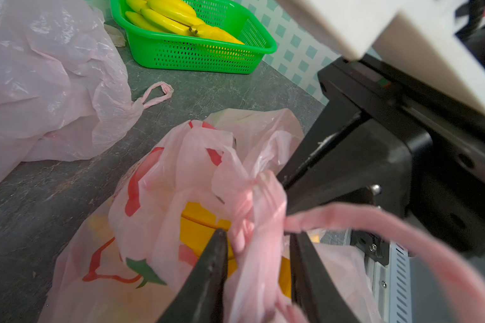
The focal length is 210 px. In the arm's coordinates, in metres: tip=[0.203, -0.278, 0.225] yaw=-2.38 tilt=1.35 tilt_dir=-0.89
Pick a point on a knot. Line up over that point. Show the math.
Knot: at (253, 208)
Going straight down, the gripper lands at: (257, 252)
Gap right in the picture ≈ -0.008 m
Gap up in the picture ≈ 0.008 m
Picture right, in the arm's axes = (cos(yaw), sin(yaw)) = (cos(-2.38), sin(-2.38)) = (-0.724, -0.690)
Picture up, in the arm's axes = (-sin(yaw), cos(yaw)) = (0.690, -0.724)
Move = gap right × picture right + gap up × picture up = -0.008 × (-0.724, -0.690) + 0.008 × (0.690, -0.724) = (0.011, 0.000) m
New position = tip + move = (0.203, -0.278) + (0.011, 0.000) = (0.214, -0.278) m
Distance to move = √(0.011² + 0.000²) = 0.011 m
Lined up before the move (within 0.02 m)? 0.011 < 0.02, so yes
